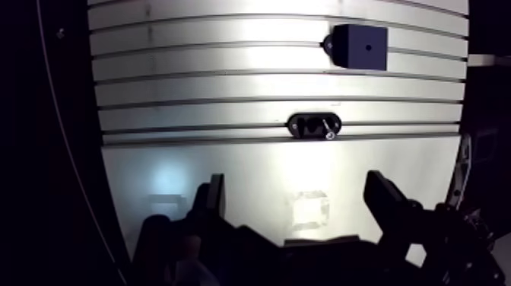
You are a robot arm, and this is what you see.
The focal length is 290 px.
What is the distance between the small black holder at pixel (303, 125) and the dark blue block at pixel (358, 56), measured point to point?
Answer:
about 16.3 cm
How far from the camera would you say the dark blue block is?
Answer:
about 43.0 cm
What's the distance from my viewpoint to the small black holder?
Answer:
about 52.7 cm
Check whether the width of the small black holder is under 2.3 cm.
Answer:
no
